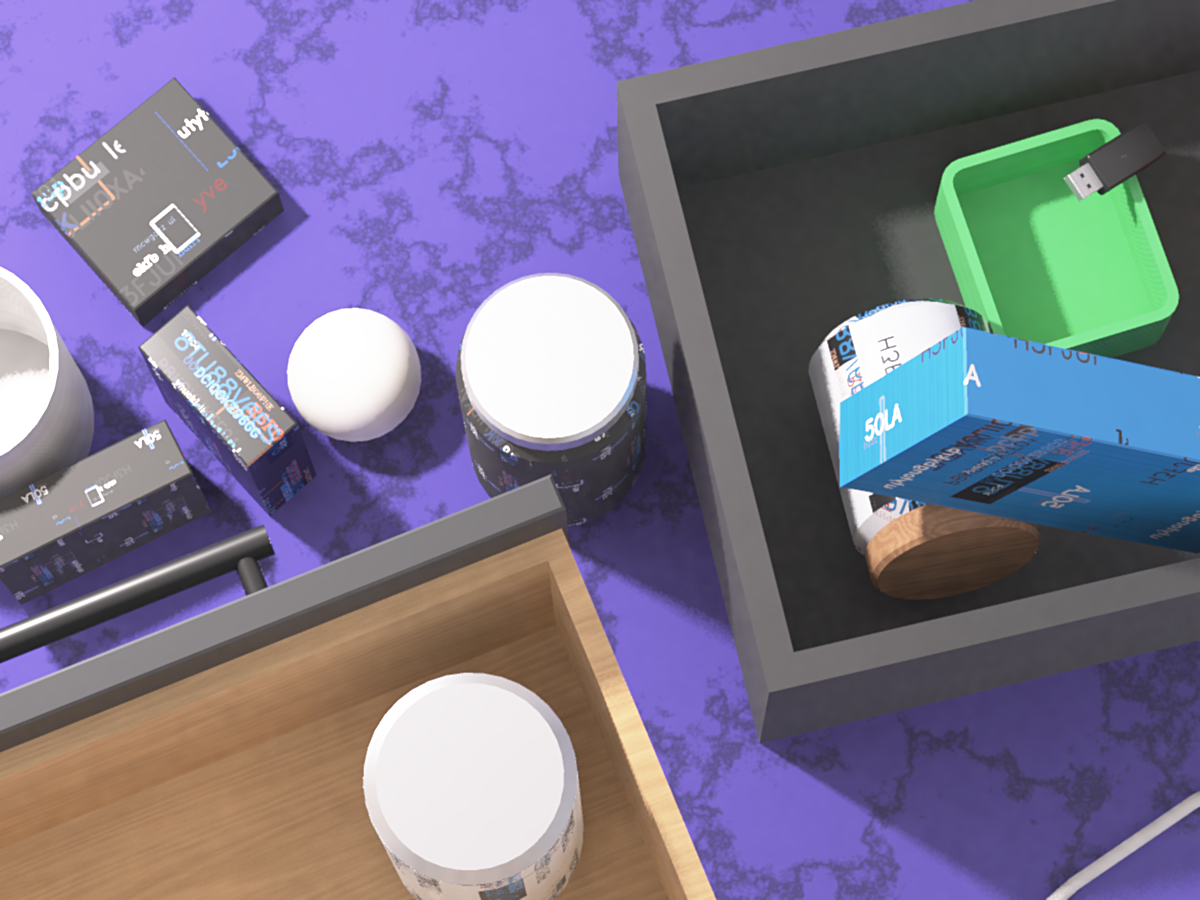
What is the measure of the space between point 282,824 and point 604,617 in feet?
1.100

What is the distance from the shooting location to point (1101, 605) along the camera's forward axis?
55.76 inches

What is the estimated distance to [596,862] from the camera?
122.3cm

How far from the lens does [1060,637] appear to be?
1.444 m

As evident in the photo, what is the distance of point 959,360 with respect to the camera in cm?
135.6

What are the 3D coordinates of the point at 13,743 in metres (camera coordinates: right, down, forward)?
(-0.183, 0.092, 1.126)

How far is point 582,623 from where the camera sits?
1.138 metres

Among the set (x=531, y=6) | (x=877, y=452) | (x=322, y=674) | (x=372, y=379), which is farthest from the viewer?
(x=531, y=6)

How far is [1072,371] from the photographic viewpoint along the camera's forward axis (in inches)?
54.12

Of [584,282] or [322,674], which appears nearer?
[322,674]

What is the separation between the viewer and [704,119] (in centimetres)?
150.2

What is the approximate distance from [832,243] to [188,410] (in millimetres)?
293

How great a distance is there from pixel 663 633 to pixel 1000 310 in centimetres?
20.4

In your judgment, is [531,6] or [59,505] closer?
[59,505]

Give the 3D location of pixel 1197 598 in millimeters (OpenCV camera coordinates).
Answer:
(237, 59, 1431)

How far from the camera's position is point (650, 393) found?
1564 mm

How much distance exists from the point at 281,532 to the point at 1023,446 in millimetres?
348

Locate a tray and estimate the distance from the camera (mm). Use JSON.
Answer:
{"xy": [1055, 247], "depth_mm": 1572}

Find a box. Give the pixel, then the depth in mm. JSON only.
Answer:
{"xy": [228, 410], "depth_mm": 1471}
